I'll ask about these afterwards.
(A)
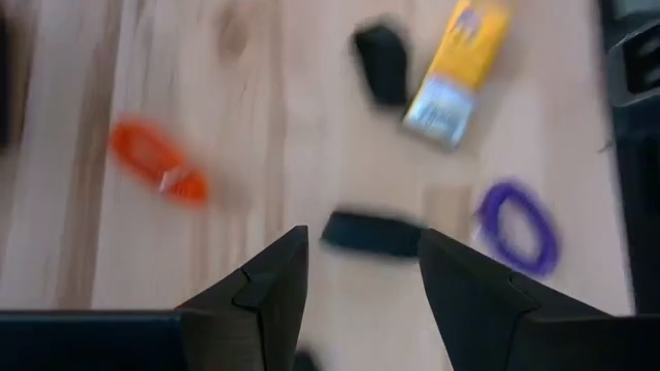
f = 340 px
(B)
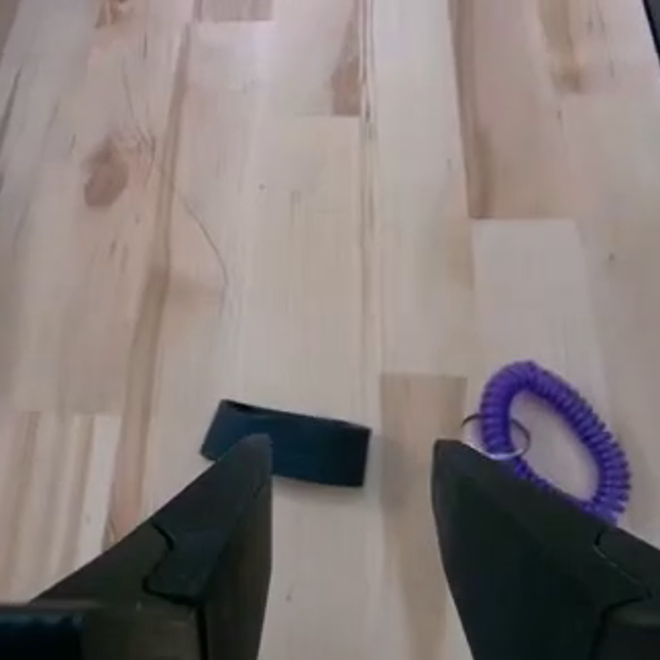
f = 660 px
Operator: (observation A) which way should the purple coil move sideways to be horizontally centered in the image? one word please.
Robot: left
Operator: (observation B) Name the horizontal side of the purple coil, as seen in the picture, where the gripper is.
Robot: left
